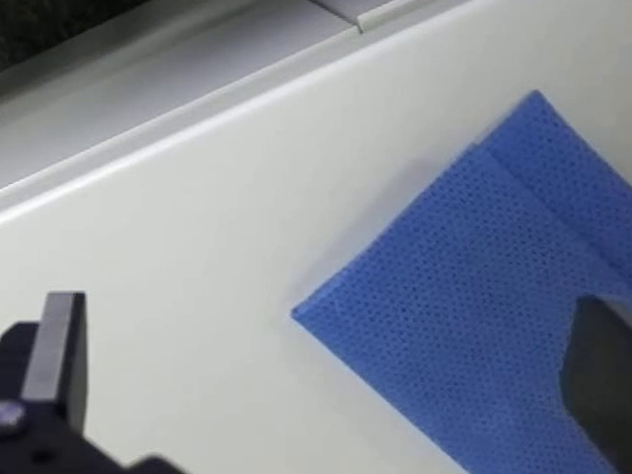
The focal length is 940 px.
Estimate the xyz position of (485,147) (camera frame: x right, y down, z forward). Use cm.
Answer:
(6.7, -3.6, 39.4)

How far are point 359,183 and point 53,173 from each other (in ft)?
0.43

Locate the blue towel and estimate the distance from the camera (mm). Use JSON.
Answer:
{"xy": [446, 298], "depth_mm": 409}

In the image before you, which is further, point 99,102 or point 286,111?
point 99,102

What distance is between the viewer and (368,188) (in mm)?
397

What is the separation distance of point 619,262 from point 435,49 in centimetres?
12.1

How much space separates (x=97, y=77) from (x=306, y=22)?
0.18 meters

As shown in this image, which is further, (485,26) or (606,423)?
(485,26)

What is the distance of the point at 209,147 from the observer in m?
0.38

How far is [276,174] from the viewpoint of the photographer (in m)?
0.39

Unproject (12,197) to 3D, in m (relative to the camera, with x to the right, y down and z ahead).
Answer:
(-0.131, -0.017, 0.393)

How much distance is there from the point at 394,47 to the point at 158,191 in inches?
4.36

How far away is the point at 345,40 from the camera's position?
15.76 inches

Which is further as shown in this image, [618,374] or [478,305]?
[478,305]

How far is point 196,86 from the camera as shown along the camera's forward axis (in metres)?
0.43

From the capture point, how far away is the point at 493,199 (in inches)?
15.69

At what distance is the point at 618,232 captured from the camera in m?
0.42

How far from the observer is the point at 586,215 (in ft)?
1.35
